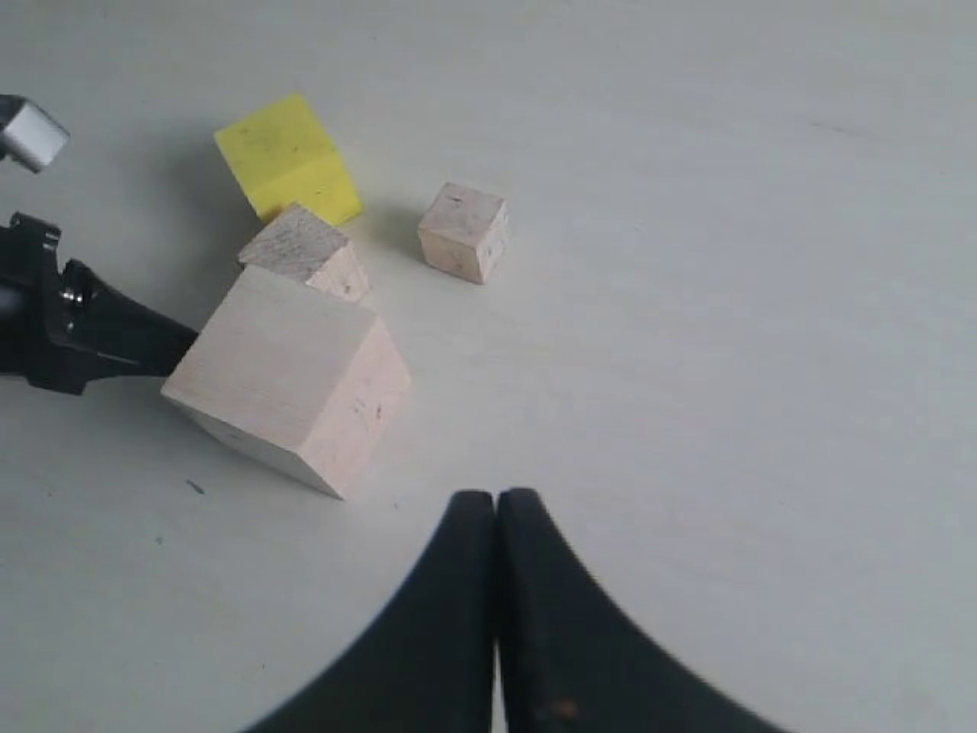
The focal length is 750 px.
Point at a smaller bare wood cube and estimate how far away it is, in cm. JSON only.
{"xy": [299, 245], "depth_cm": 42.6}
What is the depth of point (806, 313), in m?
0.431
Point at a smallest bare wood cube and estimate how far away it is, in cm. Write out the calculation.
Location: (463, 229)
Edges: (425, 215), (505, 247)
Size in pixels = √((505 - 425)² + (247 - 215)²) = 86 px
True size ≈ 5.5 cm
Depth = focal length · true size / size in pixels = 750 · 5.5 / 86 = 48.0 cm
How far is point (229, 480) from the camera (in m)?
0.424
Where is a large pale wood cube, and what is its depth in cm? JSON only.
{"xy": [293, 374], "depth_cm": 35.7}
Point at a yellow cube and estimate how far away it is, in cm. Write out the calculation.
Location: (283, 159)
Edges: (247, 194), (334, 148)
Size in pixels = √((334 - 247)² + (194 - 148)²) = 98 px
True size ≈ 5.8 cm
Depth = focal length · true size / size in pixels = 750 · 5.8 / 98 = 44.4 cm
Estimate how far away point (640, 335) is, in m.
0.437
